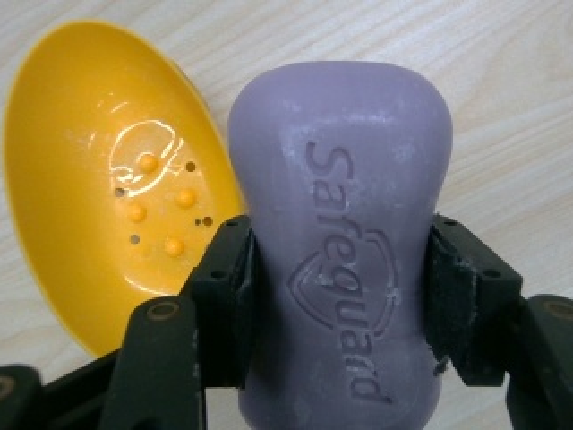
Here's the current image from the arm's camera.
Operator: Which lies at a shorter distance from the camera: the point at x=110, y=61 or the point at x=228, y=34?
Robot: point at x=110, y=61
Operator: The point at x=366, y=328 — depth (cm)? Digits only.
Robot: 7.4
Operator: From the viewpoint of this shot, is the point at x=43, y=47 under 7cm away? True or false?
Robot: False.
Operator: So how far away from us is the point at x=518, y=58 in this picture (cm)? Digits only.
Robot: 17.8
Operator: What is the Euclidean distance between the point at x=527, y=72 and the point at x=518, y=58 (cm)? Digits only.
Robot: 0.8
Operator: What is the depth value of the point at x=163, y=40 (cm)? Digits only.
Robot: 18.3
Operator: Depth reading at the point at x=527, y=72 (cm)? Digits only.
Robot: 17.9
